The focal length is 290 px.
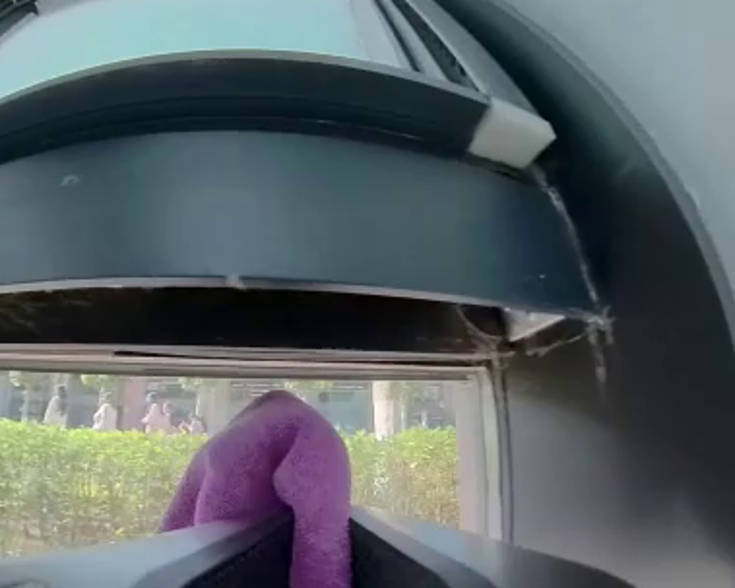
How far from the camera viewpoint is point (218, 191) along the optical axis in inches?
3.65

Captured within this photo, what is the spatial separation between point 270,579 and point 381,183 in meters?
0.141

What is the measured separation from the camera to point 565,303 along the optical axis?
11.5 centimetres

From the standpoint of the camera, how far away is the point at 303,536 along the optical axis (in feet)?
0.244

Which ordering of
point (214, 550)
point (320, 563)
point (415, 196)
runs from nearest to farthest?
1. point (214, 550)
2. point (320, 563)
3. point (415, 196)

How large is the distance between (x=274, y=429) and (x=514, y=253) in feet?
0.377

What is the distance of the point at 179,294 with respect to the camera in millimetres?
126

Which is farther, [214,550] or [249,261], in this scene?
[249,261]

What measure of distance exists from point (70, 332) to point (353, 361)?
14.7cm

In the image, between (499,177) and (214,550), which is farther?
(499,177)

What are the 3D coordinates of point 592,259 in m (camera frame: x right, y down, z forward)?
(0.103, -0.020, 0.124)

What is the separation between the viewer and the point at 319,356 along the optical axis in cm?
13.6

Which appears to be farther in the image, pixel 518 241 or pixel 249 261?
pixel 518 241

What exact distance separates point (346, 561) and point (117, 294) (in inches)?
6.18

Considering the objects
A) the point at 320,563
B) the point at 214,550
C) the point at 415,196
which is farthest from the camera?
the point at 415,196

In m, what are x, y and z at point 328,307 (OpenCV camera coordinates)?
(-0.019, 0.006, 0.145)

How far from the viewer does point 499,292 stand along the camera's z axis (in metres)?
0.107

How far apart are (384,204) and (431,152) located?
0.040 metres

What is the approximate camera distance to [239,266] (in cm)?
8.4

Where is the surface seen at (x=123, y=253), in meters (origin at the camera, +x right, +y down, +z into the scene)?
(-0.075, -0.017, 0.076)

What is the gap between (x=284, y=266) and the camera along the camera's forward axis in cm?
8.8

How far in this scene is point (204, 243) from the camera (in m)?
0.084
